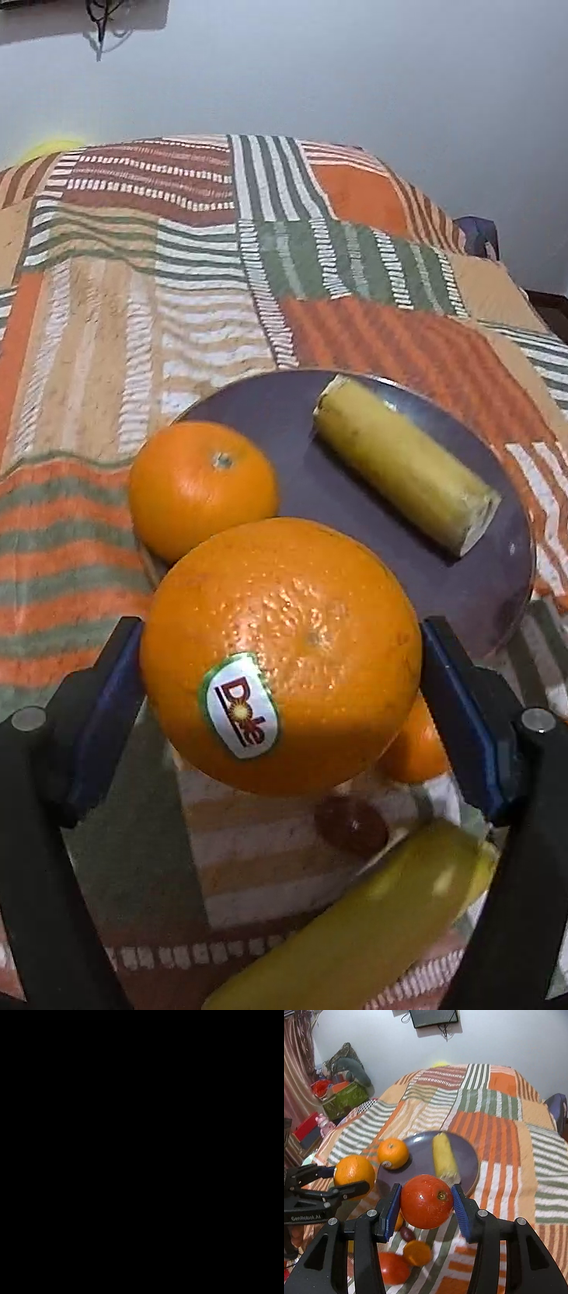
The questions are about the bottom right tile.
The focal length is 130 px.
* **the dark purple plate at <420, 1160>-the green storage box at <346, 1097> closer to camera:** the dark purple plate
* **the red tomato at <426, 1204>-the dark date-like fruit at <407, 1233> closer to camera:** the red tomato
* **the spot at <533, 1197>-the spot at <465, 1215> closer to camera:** the spot at <465, 1215>
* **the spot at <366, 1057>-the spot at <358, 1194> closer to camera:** the spot at <358, 1194>
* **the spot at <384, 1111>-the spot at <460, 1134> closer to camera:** the spot at <460, 1134>
